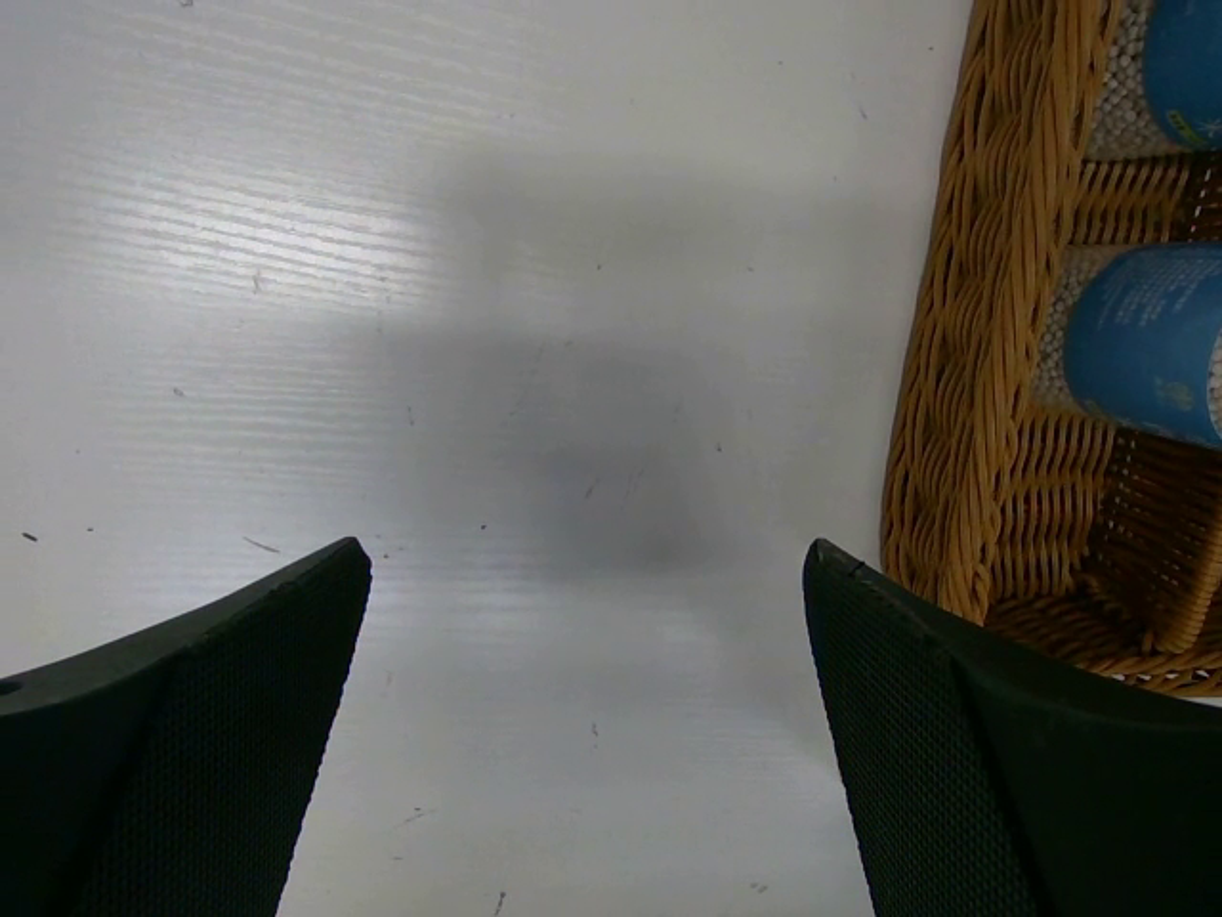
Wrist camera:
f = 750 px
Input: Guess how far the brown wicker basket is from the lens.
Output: About 31.5cm.
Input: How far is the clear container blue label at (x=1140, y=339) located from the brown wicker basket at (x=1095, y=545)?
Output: About 13.6cm apart.
